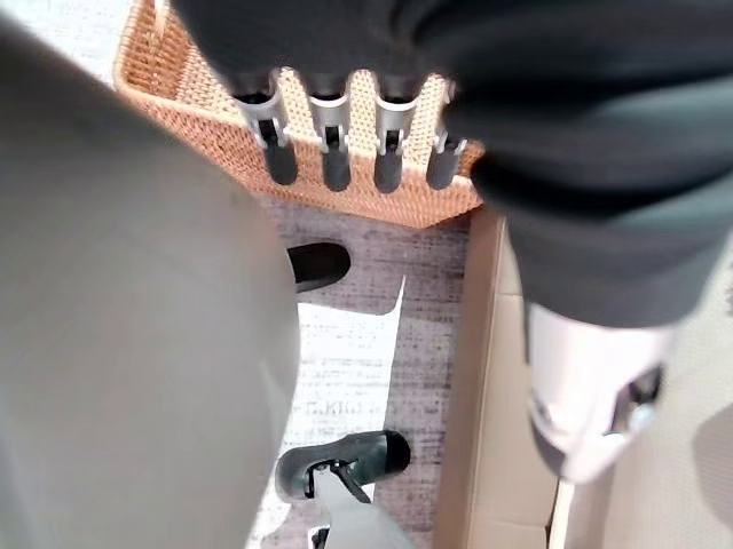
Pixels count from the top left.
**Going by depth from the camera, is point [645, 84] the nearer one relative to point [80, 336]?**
Yes

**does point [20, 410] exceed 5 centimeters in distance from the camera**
Yes

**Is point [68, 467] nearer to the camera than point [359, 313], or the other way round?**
point [68, 467]

